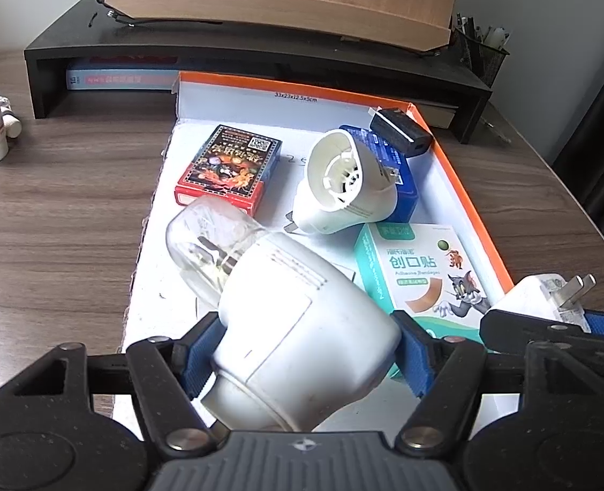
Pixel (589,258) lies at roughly 35 cm from the camera.
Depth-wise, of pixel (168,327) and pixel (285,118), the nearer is pixel (168,327).
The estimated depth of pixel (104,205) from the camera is 27 cm.
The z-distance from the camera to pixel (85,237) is 24 cm.
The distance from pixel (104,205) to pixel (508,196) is 39 cm.
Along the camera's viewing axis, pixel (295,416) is 11 cm out.
